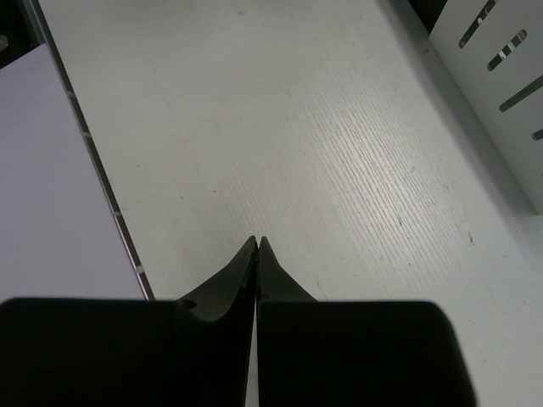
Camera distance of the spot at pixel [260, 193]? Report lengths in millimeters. 324 millimeters
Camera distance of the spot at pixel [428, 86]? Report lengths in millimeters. 305 millimeters
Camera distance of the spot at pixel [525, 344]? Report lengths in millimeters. 277 millimeters
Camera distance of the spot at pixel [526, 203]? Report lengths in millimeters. 285 millimeters
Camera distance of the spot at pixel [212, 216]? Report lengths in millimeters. 330 millimeters
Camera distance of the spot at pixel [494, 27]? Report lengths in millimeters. 227 millimeters
